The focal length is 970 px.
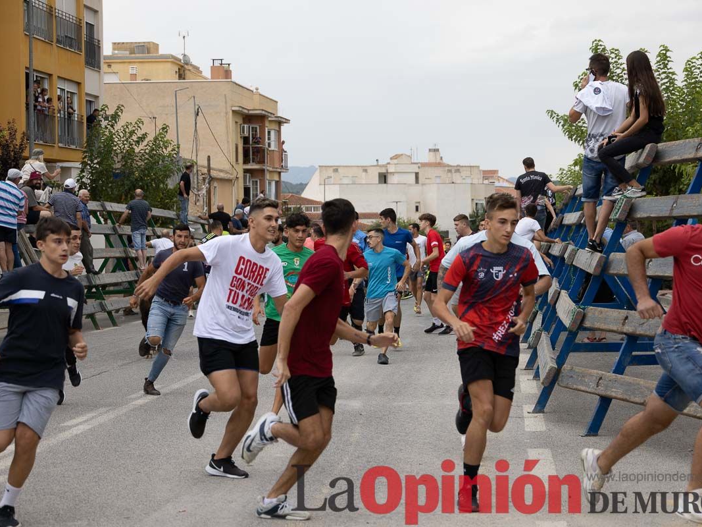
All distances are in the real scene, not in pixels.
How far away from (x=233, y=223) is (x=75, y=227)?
8496 millimetres

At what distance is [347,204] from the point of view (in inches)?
244

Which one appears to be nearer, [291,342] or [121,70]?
[291,342]

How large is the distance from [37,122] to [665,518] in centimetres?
3134

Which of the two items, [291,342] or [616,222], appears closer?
[291,342]

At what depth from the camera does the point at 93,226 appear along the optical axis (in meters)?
21.3

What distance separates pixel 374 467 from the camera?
24.5 feet

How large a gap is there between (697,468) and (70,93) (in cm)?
3510

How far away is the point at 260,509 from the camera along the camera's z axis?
609 cm

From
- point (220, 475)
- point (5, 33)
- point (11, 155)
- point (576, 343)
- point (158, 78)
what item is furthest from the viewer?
point (158, 78)

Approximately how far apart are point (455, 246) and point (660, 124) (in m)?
3.01

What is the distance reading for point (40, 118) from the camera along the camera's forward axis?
3408cm

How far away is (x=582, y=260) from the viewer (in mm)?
9430

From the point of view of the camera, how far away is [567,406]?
1011 centimetres

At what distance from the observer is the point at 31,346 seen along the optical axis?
19.8 ft

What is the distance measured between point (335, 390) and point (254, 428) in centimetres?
58

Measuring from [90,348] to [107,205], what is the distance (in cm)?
685

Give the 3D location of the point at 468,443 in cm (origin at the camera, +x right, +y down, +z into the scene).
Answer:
(75, 115, 620)

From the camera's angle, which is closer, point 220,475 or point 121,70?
point 220,475

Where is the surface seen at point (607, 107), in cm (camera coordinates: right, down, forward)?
(256, -156, 972)

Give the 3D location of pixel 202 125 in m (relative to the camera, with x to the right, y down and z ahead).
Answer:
(-10.26, -9.51, 67.36)

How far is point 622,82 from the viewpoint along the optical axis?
24.8m

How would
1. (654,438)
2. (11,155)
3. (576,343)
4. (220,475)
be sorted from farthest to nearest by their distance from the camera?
(11,155)
(576,343)
(654,438)
(220,475)
